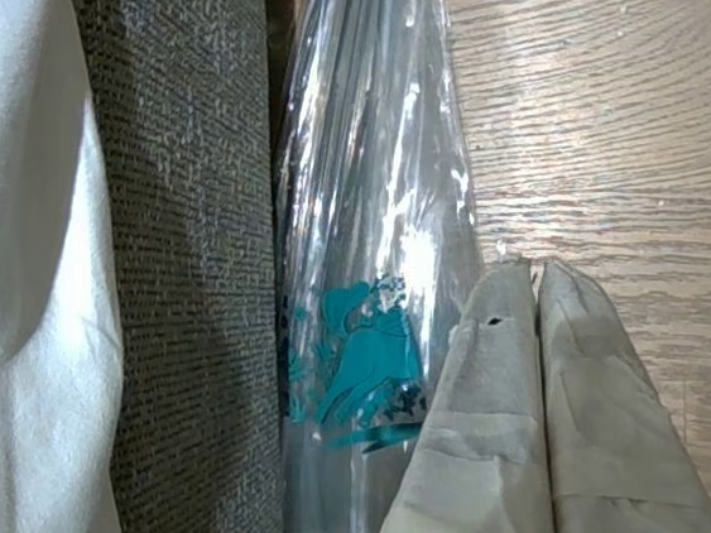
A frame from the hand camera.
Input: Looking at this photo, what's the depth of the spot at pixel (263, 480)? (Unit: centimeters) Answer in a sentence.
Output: In camera coordinates, the spot at pixel (263, 480) has a depth of 40.9 centimeters.
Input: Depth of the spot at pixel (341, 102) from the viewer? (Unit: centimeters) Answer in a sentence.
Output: Looking through the camera, the spot at pixel (341, 102) is about 51.9 centimeters away.
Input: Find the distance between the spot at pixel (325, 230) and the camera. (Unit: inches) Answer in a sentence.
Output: In this image, the depth of the spot at pixel (325, 230) is roughly 19.5 inches.
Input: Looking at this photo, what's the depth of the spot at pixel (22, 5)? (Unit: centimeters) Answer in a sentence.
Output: Seen from the camera, the spot at pixel (22, 5) lies at a depth of 21.7 centimeters.
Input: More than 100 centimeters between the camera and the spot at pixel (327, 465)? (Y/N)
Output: N
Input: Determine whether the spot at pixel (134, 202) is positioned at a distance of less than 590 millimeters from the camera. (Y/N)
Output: Y
